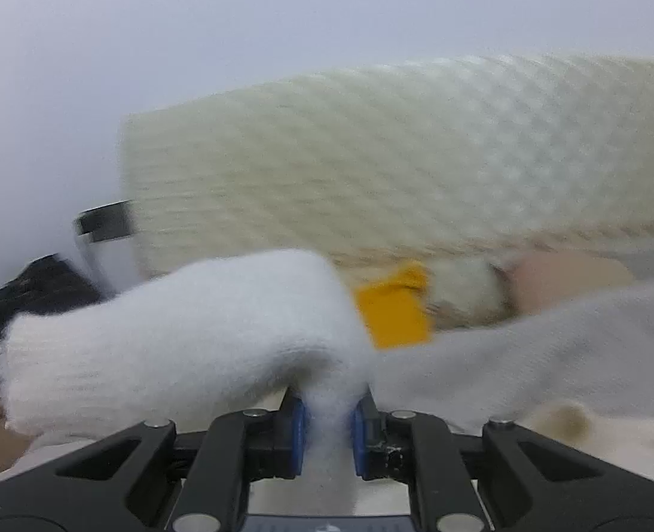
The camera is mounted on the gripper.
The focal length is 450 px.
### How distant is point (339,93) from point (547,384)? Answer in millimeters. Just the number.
618

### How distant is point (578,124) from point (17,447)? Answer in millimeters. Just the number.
1303

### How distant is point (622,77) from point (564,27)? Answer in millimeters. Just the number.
159

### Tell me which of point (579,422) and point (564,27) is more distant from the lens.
point (564,27)

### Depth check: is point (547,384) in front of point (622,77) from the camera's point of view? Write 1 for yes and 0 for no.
1

